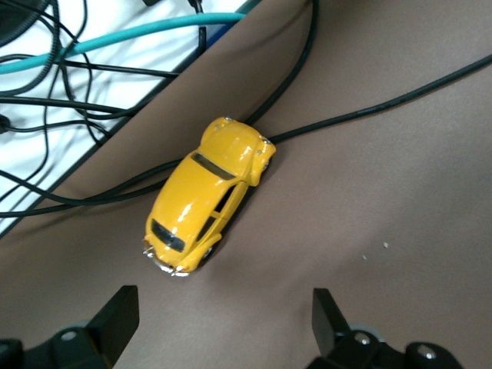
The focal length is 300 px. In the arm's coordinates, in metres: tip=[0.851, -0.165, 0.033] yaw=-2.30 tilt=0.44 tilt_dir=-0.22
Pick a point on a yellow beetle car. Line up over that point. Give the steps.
Yellow beetle car: pixel (208, 194)
Going straight down, the gripper lands at: (243, 289)
Offset right in the picture: about -0.010 m
Offset up in the picture: about 0.056 m
Picture right, in the arm's axes = (cos(yaw), sin(yaw)) = (cos(-2.30), sin(-2.30)) = (-0.666, -0.746)
Picture up, in the arm's axes = (-sin(yaw), cos(yaw)) = (0.746, -0.666)
Move = offset right * picture right + offset up * picture up = -0.010 * (-0.666, -0.746) + 0.056 * (0.746, -0.666) = (0.048, -0.030) m
New position = tip + move = (0.851, -0.165) + (0.048, -0.030) = (0.899, -0.195) m
Distance to move = sqrt(0.048^2 + (-0.030)^2) = 0.057 m
Lined up to begin with (within 0.02 m)? 0.057 >= 0.02, so no
